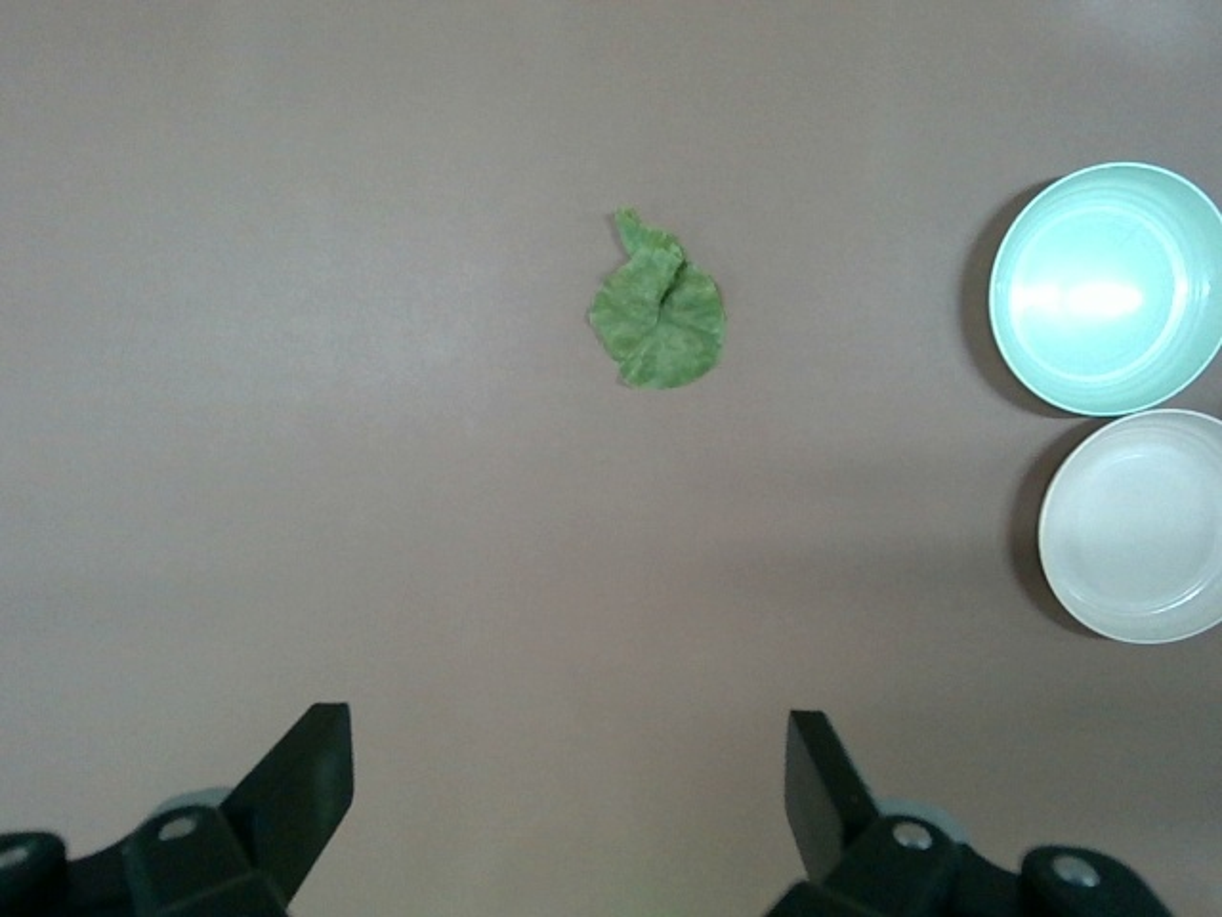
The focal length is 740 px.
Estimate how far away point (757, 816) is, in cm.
66.8
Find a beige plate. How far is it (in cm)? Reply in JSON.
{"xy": [1142, 526], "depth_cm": 62.7}
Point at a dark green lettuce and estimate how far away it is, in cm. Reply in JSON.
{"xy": [655, 316], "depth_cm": 60.7}
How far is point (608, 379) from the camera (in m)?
0.622
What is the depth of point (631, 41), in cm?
58.9
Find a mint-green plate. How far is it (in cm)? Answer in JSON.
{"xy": [1108, 287], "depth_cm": 60.6}
